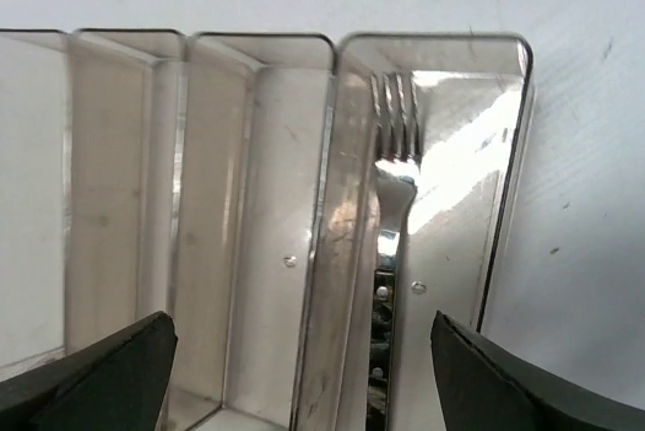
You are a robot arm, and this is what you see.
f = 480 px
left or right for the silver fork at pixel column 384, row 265 right
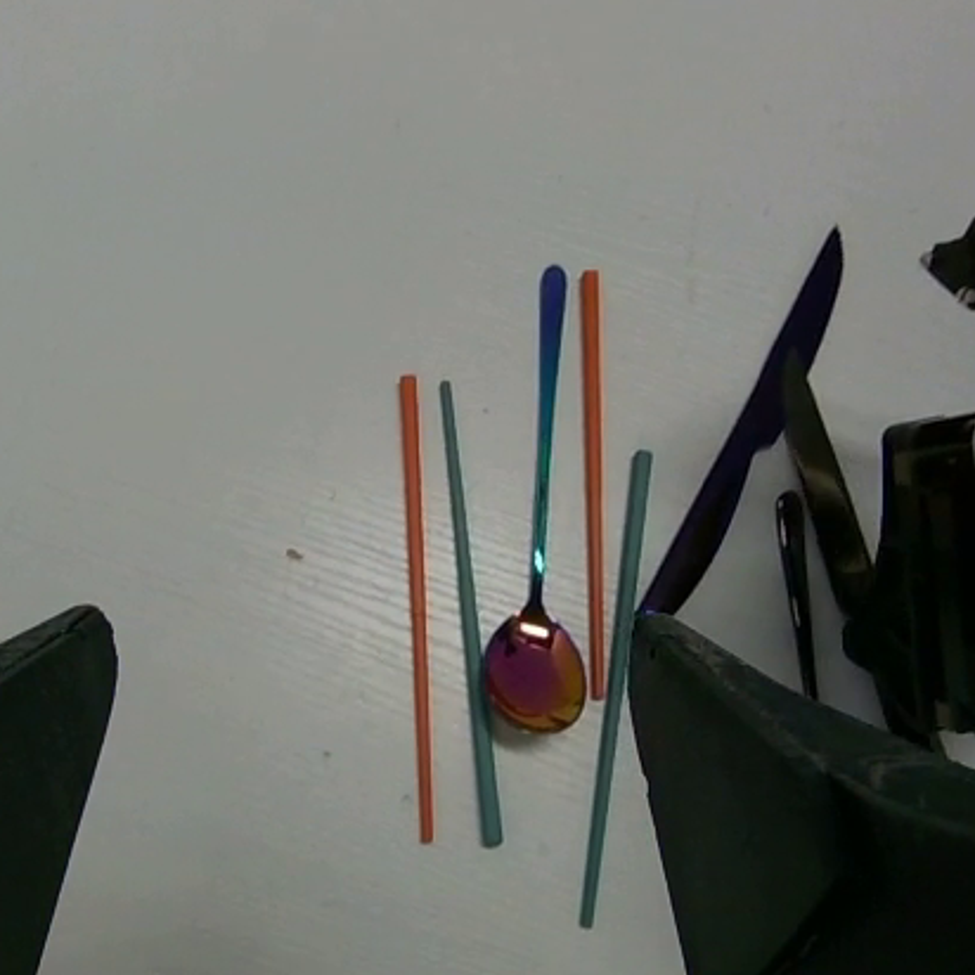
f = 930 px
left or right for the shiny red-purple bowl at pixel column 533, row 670 right
